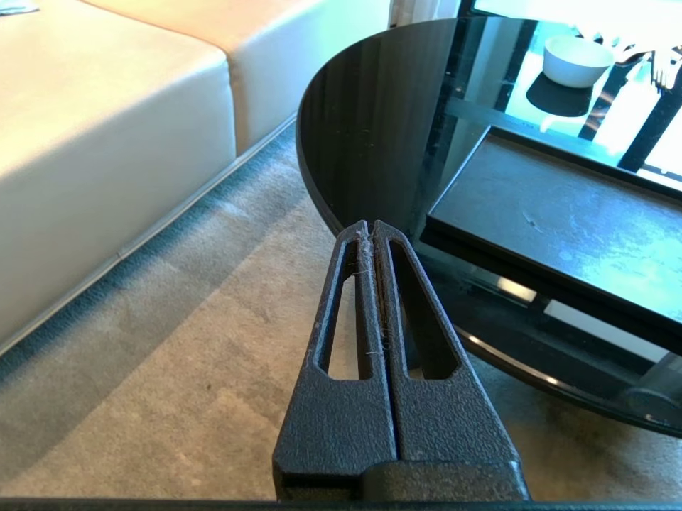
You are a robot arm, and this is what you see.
Which is at a greater distance from the camera, the spot at pixel <636, 235> or the spot at pixel <241, 457>?
[a] the spot at pixel <636, 235> [b] the spot at pixel <241, 457>
=> [b] the spot at pixel <241, 457>
Which is nearer to the camera, would you say: the spot at pixel <40, 478> or the spot at pixel <495, 216>?
[a] the spot at pixel <40, 478> [b] the spot at pixel <495, 216>
=> [b] the spot at pixel <495, 216>
Of the two, the spot at pixel <172, 72> and the spot at pixel <304, 235>, which is closest to the camera?
[a] the spot at pixel <172, 72> [b] the spot at pixel <304, 235>
=> [a] the spot at pixel <172, 72>
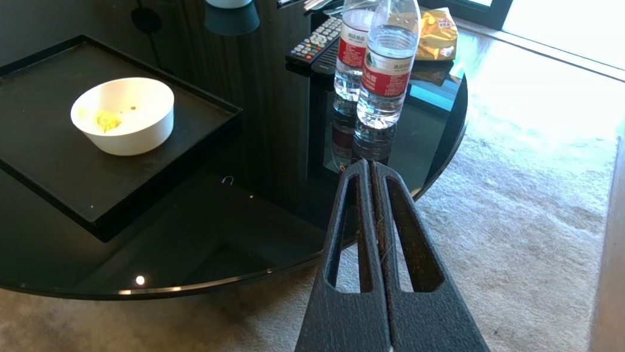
Which is at a greater distance from the camera, the spot at pixel <541, 29> or the spot at pixel <438, 227>?
[a] the spot at pixel <438, 227> [b] the spot at pixel <541, 29>
=> [b] the spot at pixel <541, 29>
Which is nearer to the camera, would you say: the spot at pixel <82, 214> or the spot at pixel <424, 41>?
[a] the spot at pixel <82, 214> [b] the spot at pixel <424, 41>
=> [a] the spot at pixel <82, 214>
Of the two, the spot at pixel <436, 56> and the spot at pixel <581, 253>, which is closest to the camera?
[a] the spot at pixel <581, 253> [b] the spot at pixel <436, 56>
=> [b] the spot at pixel <436, 56>
